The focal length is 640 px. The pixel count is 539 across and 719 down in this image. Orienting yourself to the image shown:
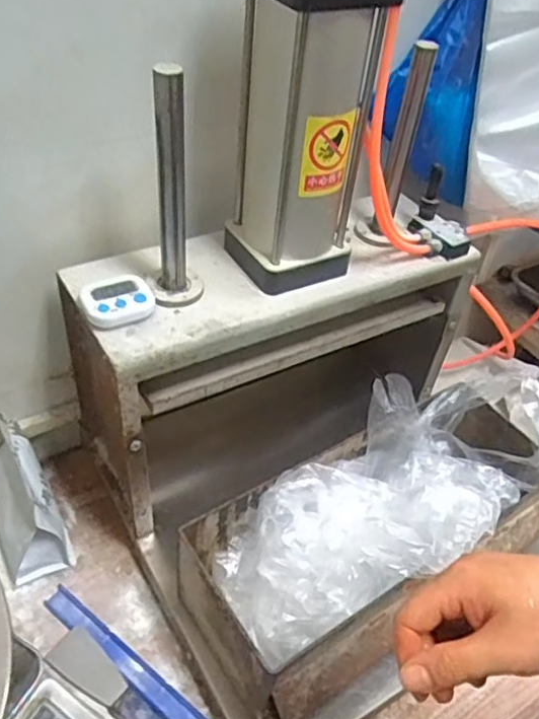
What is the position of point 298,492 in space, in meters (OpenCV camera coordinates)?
(0.031, 0.143, 0.690)

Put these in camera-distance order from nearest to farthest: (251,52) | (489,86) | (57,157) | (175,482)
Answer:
(251,52) → (57,157) → (489,86) → (175,482)

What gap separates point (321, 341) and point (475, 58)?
404 millimetres

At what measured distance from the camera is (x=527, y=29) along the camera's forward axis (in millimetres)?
759

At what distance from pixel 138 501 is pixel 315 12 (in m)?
0.54

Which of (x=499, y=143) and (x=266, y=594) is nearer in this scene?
(x=266, y=594)

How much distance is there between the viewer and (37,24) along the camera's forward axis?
0.62 metres

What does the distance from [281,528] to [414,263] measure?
360 millimetres

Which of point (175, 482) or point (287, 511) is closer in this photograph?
point (287, 511)

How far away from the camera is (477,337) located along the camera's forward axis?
1321 mm

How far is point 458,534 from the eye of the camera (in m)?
0.61

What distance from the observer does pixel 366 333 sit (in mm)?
806

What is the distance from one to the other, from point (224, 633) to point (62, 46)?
59.7cm

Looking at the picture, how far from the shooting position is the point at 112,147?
2.297 feet

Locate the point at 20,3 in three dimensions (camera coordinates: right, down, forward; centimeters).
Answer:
(-23.0, -32.9, 60.3)

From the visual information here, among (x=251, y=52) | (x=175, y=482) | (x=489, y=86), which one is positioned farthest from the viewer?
(x=175, y=482)

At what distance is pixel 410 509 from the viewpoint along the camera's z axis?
668mm

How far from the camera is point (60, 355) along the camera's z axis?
0.83 metres

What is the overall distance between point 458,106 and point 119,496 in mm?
675

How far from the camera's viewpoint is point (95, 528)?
0.86 metres

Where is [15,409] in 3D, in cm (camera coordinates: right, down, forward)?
(-33.2, 6.5, 85.0)

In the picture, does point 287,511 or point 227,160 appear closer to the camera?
point 287,511

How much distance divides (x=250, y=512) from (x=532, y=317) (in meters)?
0.75
